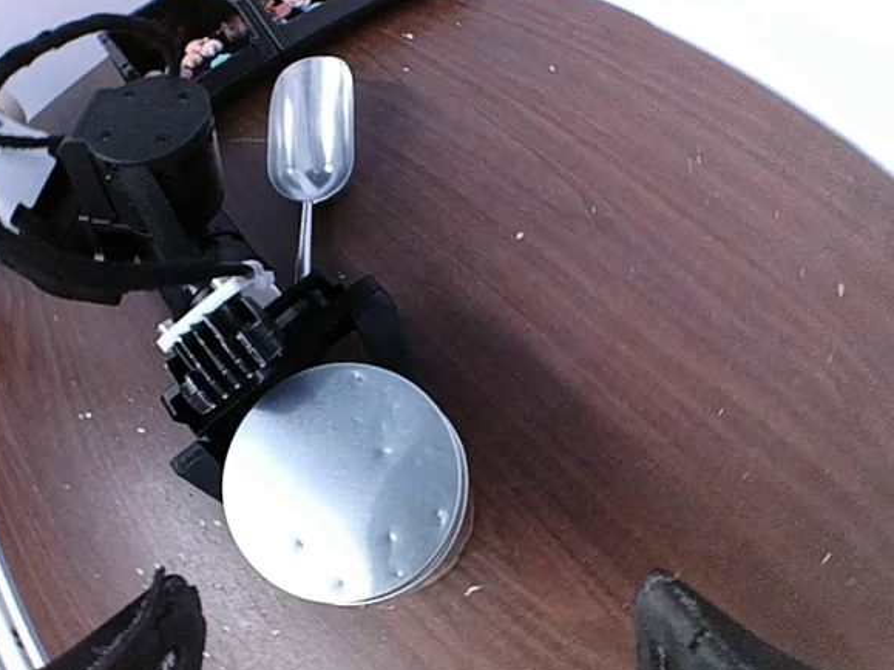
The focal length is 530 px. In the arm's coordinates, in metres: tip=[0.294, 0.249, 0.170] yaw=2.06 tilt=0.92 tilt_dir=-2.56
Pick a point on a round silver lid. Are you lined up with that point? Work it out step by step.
Round silver lid: at (346, 479)
Going straight down, the gripper lands at: (458, 599)
Offset right in the picture ~ -0.030 m
Offset up in the picture ~ 0.041 m
Picture right, in the arm's axes = (cos(yaw), sin(yaw)) = (cos(2.06), sin(2.06)) = (-0.470, 0.883)
Picture up, in the arm's axes = (-sin(yaw), cos(yaw)) = (-0.883, -0.470)
Move = offset right * picture right + offset up * picture up = -0.030 * (-0.470, 0.883) + 0.041 * (-0.883, -0.470) = (-0.022, -0.046) m
Target = tip + move = (0.294, 0.249) + (-0.022, -0.046) = (0.272, 0.203) m
Distance to move = sqrt((-0.022)**2 + (-0.046)**2) = 0.051 m
Lined up (within 0.02 m)? 0.051 >= 0.02, so no
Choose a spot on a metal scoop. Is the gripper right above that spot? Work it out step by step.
Metal scoop: at (312, 102)
Going straight down, the gripper lands at: (458, 599)
Offset right in the picture ~ -0.078 m
Offset up in the picture ~ 0.302 m
Picture right, in the arm's axes = (cos(yaw), sin(yaw)) = (cos(2.06), sin(2.06)) = (-0.470, 0.883)
Picture up, in the arm's axes = (-sin(yaw), cos(yaw)) = (-0.883, -0.470)
Move = offset right * picture right + offset up * picture up = -0.078 * (-0.470, 0.883) + 0.302 * (-0.883, -0.470) = (-0.230, -0.211) m
Target = tip + move = (0.294, 0.249) + (-0.230, -0.211) = (0.064, 0.038) m
Distance to move = sqrt((-0.230)**2 + (-0.211)**2) = 0.312 m
Lined up (within 0.02 m)? 0.312 >= 0.02, so no
